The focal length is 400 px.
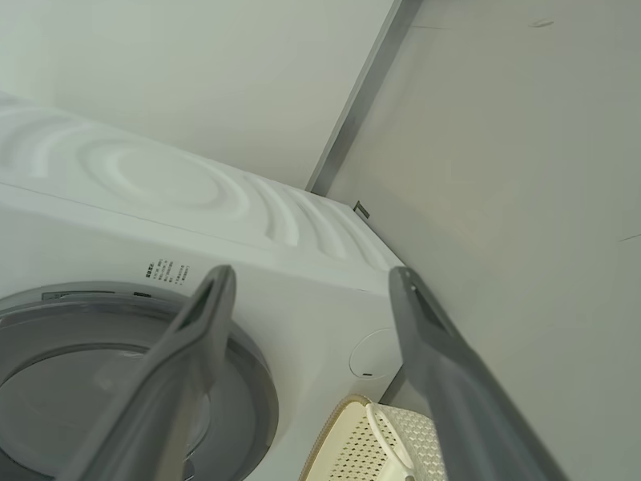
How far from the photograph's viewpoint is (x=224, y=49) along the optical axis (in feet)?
2.078

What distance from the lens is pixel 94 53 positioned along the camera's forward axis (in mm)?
575

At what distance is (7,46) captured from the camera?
53.7cm

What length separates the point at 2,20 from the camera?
521 millimetres

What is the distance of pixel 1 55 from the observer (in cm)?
54.0

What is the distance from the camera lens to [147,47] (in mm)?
597
